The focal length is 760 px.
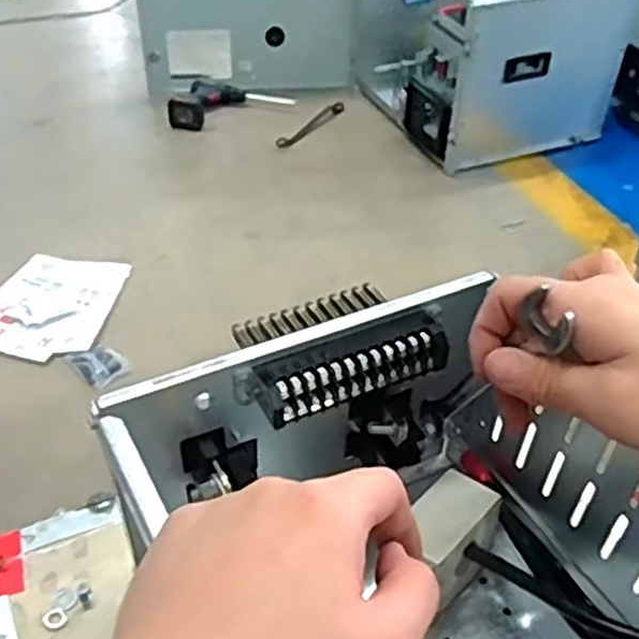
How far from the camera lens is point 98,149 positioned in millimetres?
2024

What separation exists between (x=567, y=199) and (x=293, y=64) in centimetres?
89.2

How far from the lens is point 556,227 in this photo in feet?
5.470

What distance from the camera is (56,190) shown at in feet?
6.141

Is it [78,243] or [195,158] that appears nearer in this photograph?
[78,243]

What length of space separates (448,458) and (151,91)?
186.7cm

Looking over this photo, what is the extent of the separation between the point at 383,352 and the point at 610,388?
129mm

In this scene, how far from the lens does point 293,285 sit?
5.241 feet

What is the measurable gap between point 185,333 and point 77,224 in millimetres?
550

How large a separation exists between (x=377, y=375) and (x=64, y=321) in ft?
3.569

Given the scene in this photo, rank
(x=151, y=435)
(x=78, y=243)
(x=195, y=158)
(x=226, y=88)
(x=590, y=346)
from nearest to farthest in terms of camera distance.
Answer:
(x=590, y=346)
(x=151, y=435)
(x=78, y=243)
(x=195, y=158)
(x=226, y=88)

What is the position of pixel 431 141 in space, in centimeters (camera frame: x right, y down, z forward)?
(25.9, -41.0, 187.9)

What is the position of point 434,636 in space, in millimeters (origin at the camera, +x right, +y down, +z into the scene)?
(70, 193, 450)

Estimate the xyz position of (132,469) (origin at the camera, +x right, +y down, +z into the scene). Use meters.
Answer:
(-0.084, 0.068, 0.333)

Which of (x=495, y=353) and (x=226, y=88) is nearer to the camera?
(x=495, y=353)

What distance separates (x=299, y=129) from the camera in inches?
78.80

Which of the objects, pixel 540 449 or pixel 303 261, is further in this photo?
pixel 303 261

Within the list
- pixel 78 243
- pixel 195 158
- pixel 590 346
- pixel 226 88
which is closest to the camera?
pixel 590 346

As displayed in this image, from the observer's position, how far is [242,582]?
0.238 m

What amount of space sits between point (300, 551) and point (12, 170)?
74.68 inches

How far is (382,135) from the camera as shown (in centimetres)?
203.4

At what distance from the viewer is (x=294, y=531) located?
0.821 ft

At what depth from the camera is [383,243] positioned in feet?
5.548
